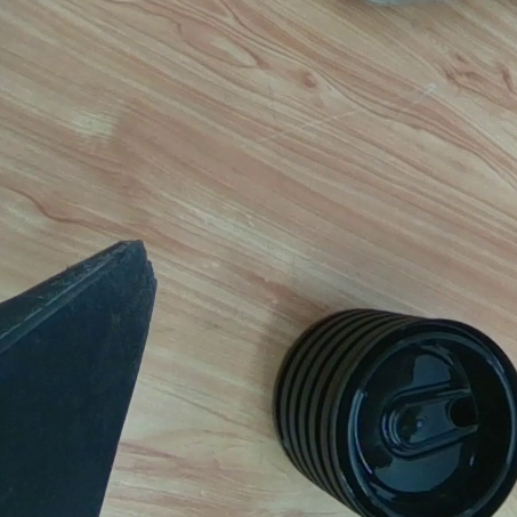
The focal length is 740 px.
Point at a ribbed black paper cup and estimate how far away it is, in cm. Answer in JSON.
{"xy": [397, 395], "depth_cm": 31.7}
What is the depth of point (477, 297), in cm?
43.8
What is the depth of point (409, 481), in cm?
31.7
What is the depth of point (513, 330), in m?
0.448
